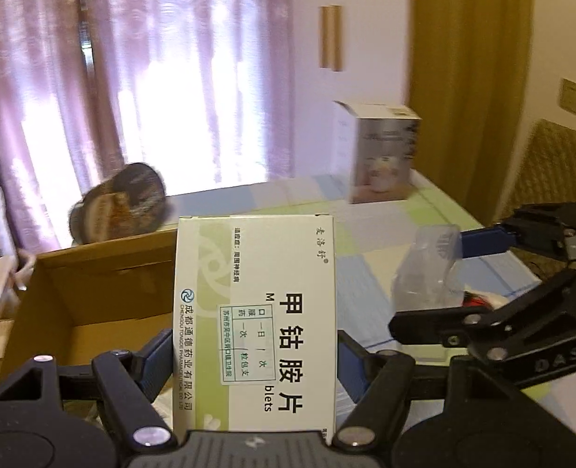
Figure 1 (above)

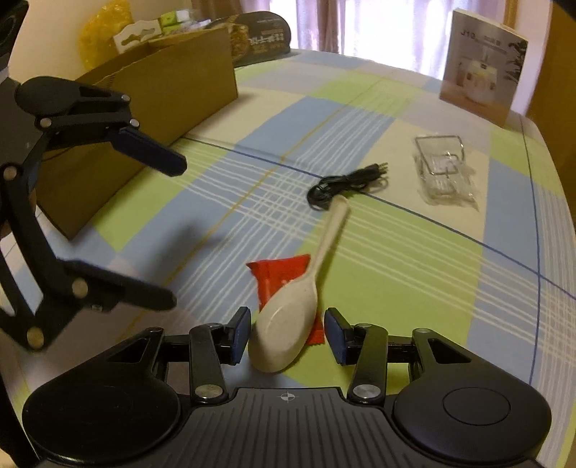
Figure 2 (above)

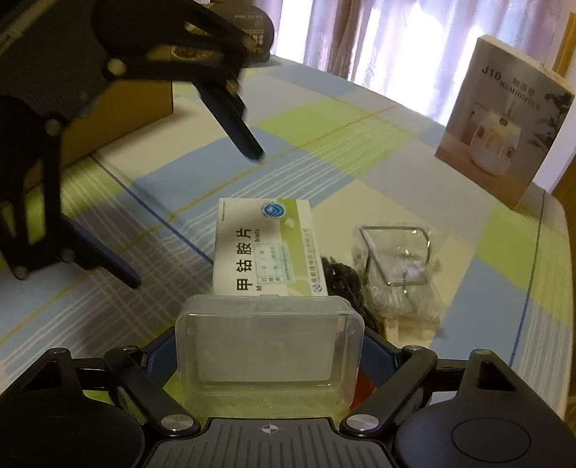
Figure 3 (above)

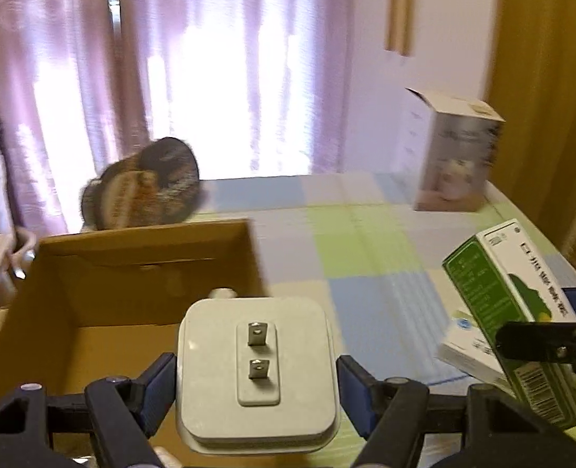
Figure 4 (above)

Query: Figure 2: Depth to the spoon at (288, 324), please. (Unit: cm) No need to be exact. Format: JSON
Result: {"answer_cm": 14}
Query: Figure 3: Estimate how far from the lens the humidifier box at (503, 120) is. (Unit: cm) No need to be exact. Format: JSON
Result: {"answer_cm": 30}
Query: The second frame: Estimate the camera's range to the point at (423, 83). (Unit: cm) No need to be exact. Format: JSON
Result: {"answer_cm": 41}
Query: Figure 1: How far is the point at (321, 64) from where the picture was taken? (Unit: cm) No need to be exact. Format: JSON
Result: {"answer_cm": 109}
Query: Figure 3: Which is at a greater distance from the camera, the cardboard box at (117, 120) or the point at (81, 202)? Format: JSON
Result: {"answer": "cardboard box at (117, 120)"}
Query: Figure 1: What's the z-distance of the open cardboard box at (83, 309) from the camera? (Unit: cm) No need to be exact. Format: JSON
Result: {"answer_cm": 39}
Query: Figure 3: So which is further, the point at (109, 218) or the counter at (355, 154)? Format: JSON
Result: {"answer": "counter at (355, 154)"}
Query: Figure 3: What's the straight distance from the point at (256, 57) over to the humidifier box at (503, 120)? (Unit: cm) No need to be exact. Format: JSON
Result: {"answer_cm": 44}
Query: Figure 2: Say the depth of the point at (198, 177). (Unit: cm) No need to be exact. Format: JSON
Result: {"answer_cm": 27}
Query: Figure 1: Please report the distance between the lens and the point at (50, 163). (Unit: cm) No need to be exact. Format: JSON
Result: {"answer_cm": 126}
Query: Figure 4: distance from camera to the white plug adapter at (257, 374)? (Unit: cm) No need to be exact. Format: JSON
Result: {"answer_cm": 11}
